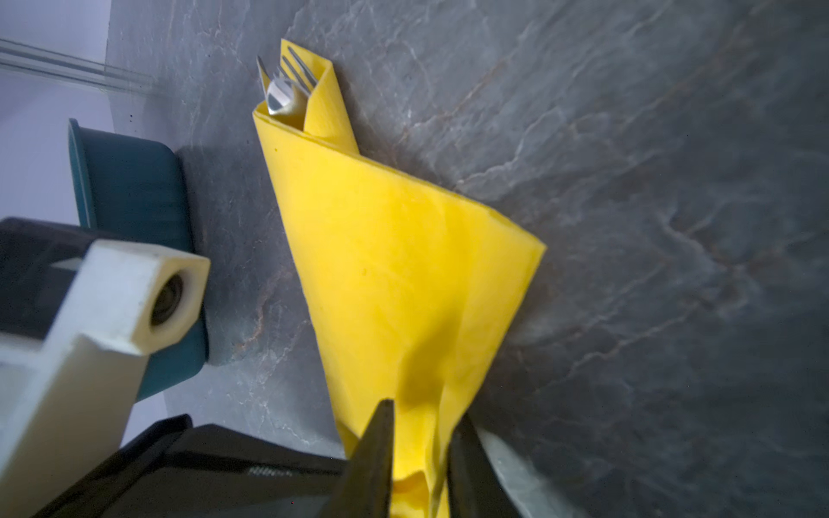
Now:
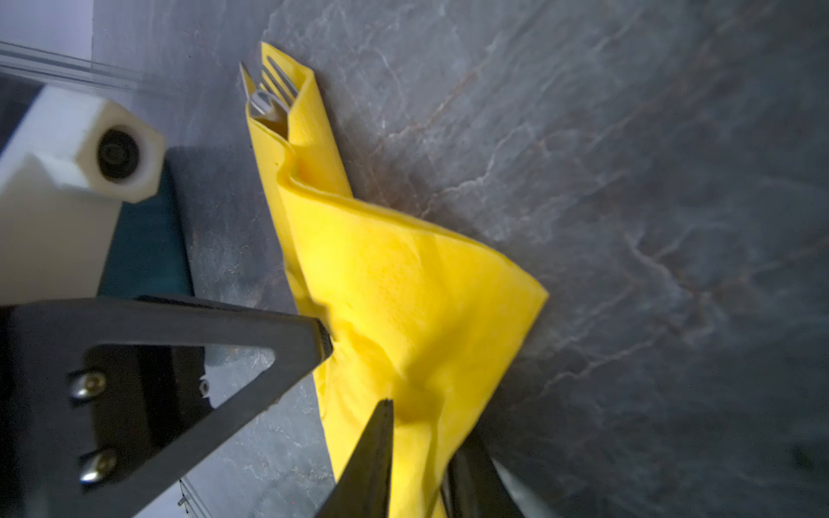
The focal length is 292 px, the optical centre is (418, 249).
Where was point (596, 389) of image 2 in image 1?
[626, 367]
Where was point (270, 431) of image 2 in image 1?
[276, 430]
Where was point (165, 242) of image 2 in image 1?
[174, 239]
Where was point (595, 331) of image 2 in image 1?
[625, 309]
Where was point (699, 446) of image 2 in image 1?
[733, 421]
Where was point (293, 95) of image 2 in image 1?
[312, 84]
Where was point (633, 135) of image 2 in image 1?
[665, 115]
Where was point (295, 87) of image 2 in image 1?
[314, 77]
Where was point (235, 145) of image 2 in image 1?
[252, 141]
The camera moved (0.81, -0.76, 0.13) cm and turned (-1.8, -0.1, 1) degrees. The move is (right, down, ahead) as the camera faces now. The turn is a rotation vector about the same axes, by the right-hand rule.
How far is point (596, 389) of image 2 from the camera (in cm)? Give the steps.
In image 1: (626, 367)
Lens distortion: small, but non-square pixels can throw off triangulation
Estimated depth ≈ 6.9 cm
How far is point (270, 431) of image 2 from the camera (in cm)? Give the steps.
In image 1: (276, 430)
Lens distortion: small, but non-square pixels can throw off triangulation
Estimated depth ≈ 21.0 cm
